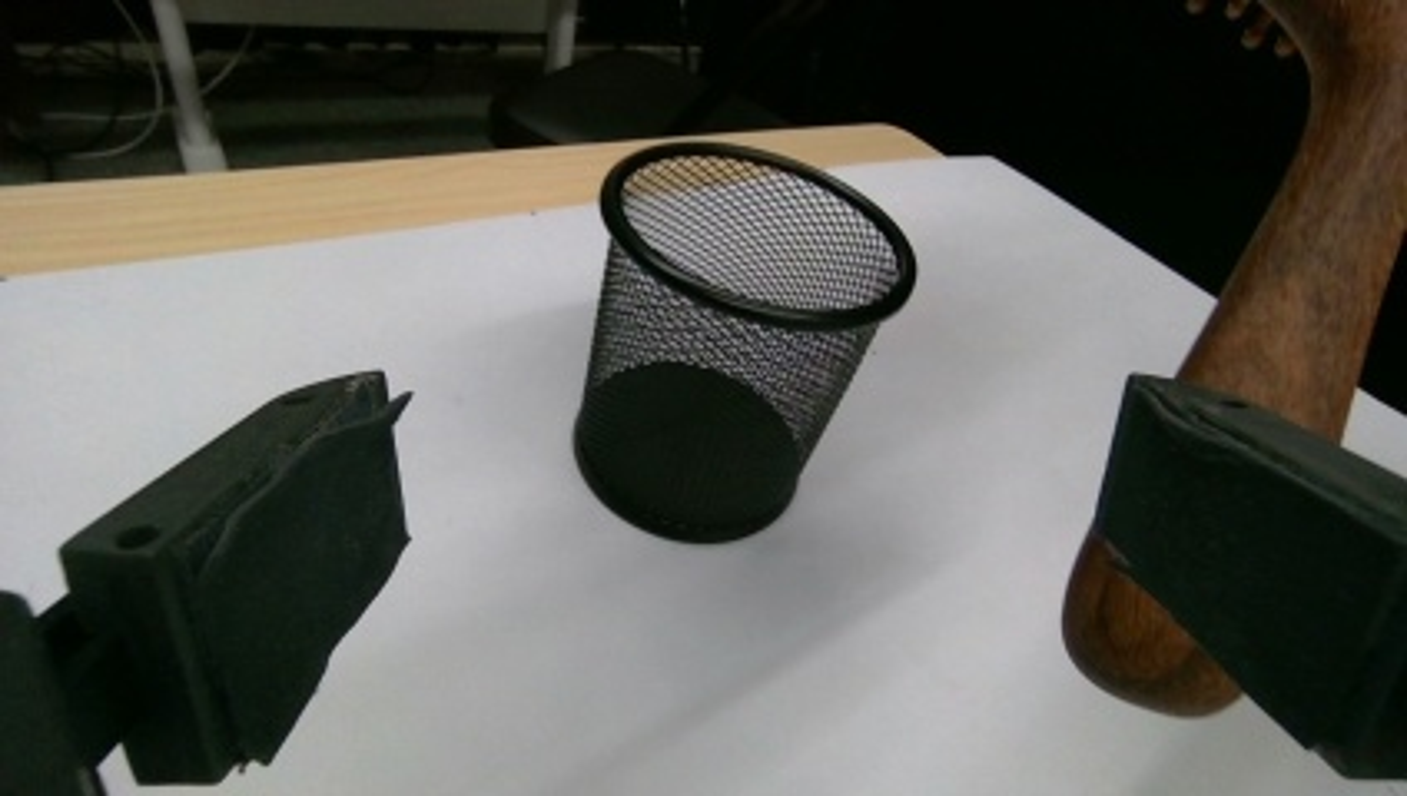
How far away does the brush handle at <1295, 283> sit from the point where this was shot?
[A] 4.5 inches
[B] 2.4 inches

A

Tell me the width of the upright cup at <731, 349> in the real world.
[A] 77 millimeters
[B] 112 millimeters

A

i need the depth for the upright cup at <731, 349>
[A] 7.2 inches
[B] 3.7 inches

A

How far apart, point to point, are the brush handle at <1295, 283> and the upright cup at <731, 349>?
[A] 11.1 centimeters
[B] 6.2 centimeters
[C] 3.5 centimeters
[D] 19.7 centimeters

A

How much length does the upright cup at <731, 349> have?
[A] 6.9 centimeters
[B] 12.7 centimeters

B

